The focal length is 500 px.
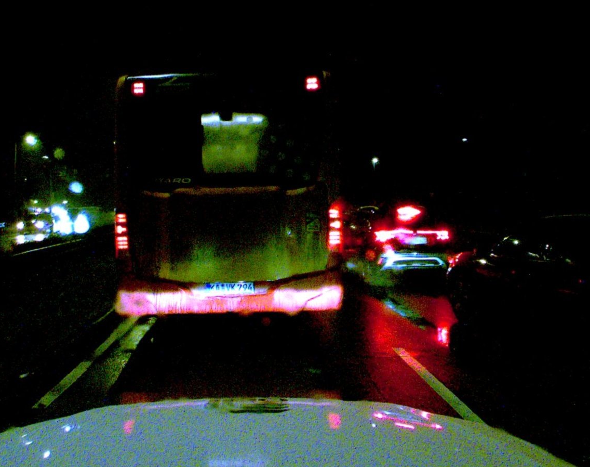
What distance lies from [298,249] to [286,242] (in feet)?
0.49

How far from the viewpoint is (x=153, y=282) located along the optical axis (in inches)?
211

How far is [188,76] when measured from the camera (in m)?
5.30

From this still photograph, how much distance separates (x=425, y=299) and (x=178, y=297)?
181 inches

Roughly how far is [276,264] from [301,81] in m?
1.99

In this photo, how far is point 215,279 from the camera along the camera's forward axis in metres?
5.47

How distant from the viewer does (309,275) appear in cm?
558

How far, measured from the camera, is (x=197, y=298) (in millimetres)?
5432

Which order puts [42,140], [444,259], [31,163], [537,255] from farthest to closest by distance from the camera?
[42,140] > [31,163] > [444,259] > [537,255]

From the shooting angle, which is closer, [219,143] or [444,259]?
[219,143]

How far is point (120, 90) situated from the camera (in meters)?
5.26

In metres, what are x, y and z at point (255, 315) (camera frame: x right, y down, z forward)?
(-0.44, 0.87, 5.46)

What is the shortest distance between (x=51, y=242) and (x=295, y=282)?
6.99 m

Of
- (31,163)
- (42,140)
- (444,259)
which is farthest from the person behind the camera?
(42,140)

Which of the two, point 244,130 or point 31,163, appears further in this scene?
point 31,163

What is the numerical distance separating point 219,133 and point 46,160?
65.2 meters

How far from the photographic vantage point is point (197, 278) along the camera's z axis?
5424 millimetres

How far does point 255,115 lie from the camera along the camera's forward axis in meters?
5.44

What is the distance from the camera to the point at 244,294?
18.0ft

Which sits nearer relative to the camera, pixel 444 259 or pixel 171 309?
pixel 171 309

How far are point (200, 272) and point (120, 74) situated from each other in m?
2.28

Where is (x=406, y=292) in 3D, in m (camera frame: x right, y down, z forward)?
(1.94, 1.02, 9.25)

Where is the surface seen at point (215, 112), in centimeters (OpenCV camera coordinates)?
(-86, -129, 533)
